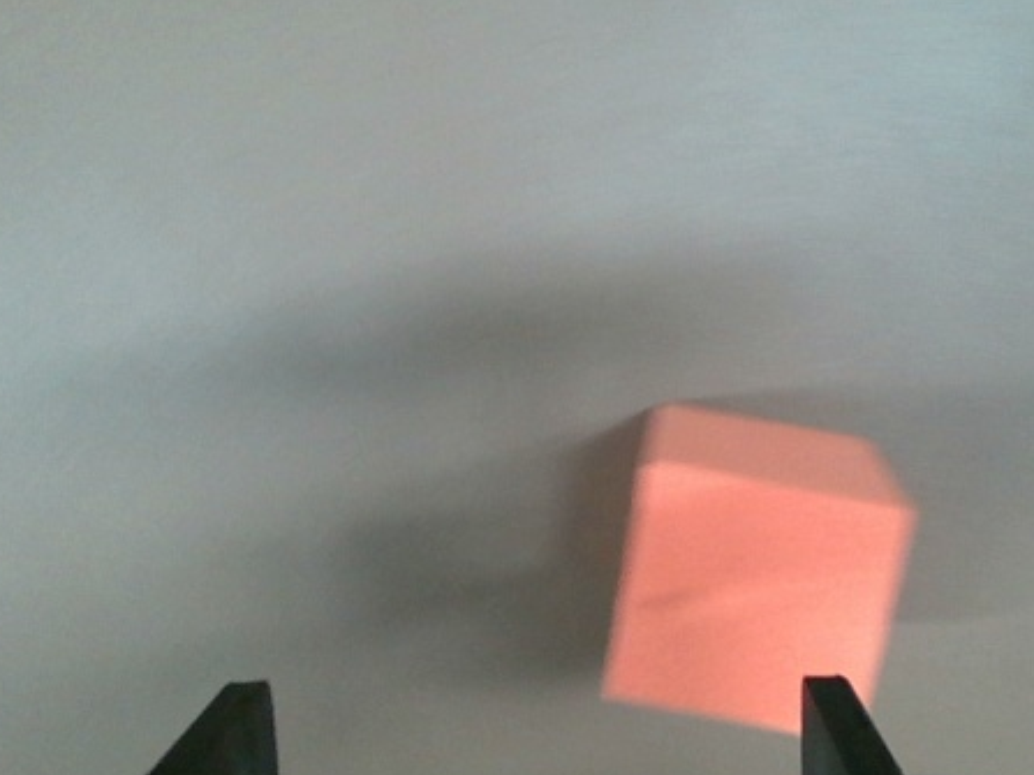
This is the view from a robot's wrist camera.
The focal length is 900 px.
- how wide the orange block near [771, 528] is? [inches]
- Roughly 2.4 in.
